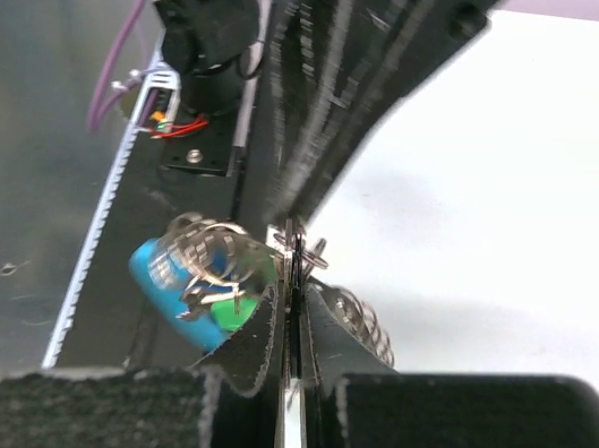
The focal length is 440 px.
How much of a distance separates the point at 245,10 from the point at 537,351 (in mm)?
401

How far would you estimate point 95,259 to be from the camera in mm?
400

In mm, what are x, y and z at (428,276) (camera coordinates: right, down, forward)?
(122, 50, 417)

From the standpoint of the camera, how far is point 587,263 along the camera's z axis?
17.13 inches

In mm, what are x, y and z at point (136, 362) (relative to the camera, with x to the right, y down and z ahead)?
(-133, 113, 355)

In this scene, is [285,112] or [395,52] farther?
[285,112]

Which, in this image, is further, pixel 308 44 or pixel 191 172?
pixel 191 172

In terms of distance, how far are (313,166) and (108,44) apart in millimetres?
520

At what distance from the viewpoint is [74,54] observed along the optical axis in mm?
541

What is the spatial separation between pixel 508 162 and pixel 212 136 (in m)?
0.33

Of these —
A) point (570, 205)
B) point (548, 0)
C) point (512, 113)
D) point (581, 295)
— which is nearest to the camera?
point (581, 295)

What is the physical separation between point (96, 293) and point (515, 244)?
1.313 ft

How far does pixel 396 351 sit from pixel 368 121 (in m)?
0.28

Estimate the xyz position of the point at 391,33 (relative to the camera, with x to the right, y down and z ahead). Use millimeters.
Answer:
(26, -55, 129)

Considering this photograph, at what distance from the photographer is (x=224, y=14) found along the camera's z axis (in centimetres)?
39.4

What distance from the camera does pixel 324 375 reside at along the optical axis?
7.3 centimetres

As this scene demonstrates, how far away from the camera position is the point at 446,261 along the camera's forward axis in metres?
0.43

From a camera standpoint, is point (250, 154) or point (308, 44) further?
point (250, 154)

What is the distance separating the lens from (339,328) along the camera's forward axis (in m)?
0.10

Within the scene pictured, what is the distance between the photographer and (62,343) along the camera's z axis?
0.36 m

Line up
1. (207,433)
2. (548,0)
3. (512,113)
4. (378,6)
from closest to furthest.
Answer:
1. (207,433)
2. (378,6)
3. (512,113)
4. (548,0)

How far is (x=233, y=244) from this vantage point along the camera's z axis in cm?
16.9

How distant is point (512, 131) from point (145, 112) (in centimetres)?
42.4
